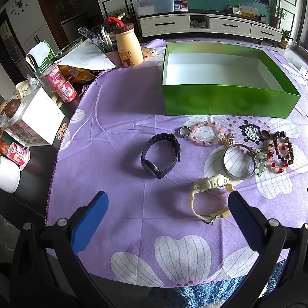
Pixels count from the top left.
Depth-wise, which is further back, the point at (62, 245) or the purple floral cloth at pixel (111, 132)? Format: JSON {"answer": "purple floral cloth at pixel (111, 132)"}
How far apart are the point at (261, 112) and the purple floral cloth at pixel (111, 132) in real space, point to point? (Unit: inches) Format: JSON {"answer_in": 11.9}
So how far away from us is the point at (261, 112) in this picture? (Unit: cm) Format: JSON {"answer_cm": 21.9}
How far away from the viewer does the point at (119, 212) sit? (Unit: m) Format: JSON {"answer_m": 0.205}
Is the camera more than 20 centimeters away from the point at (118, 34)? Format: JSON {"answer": true}
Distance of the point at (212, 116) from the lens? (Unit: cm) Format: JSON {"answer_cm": 25.1}
